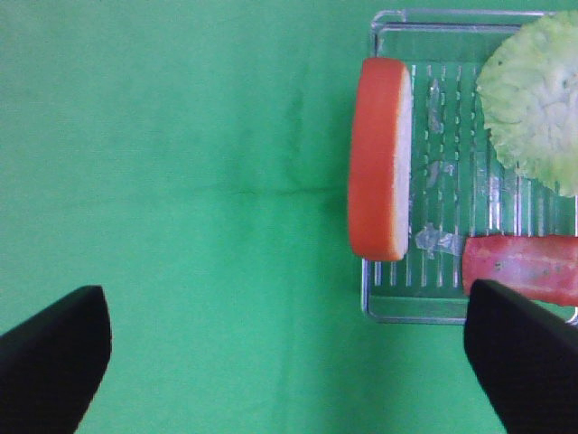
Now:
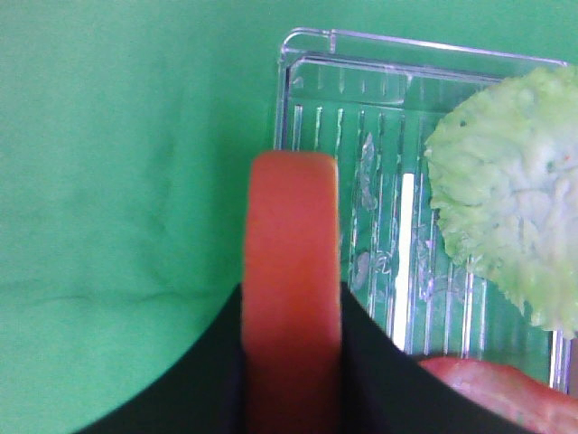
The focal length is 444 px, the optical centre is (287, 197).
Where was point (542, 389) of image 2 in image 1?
[570, 238]
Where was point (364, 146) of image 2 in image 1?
[432, 88]
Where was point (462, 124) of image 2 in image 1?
[500, 63]
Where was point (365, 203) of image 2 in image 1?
[434, 128]
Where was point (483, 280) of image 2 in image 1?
[529, 180]
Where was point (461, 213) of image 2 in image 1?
[506, 130]
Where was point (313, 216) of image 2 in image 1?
[390, 82]
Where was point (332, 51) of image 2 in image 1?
[404, 21]
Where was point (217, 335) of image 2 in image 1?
on the gripper
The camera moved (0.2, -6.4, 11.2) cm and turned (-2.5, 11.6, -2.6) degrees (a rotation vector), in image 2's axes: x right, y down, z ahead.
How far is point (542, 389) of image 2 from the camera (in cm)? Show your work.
Match in image 1: (570, 238)
Lens distortion: small
With the camera's turn undone = (570, 238) rotated by (2.5, -11.6, 2.6) degrees = (455, 225)
Disparity in y = 225 - 389 = -164 px
Pixels from centre = 225 - 197 = 28 px
Depth = (focal length × move down - pixels from centre × move ahead) / disparity = (444 × (-6.4) - 28 × 11.2) / (-164) = (-2841.6 - 313.6) / (-164) = -3155.2 / (-164) = 19.2 cm
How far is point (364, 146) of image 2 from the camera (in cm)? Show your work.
Match in image 1: (432, 88)
Lens distortion: small
With the camera's turn undone = (432, 88) rotated by (2.5, -11.6, 2.6) degrees = (344, 77)
Disparity in y = 77 - 146 = -69 px
Pixels from centre = 77 - 197 = -120 px
Depth = (focal length × move down - pixels from centre × move ahead) / disparity = (444 × (-6.4) - (-120) × 11.2) / (-69) = (-2841.6 - (-1344)) / (-69) = -1497.6 / (-69) = 21.7 cm
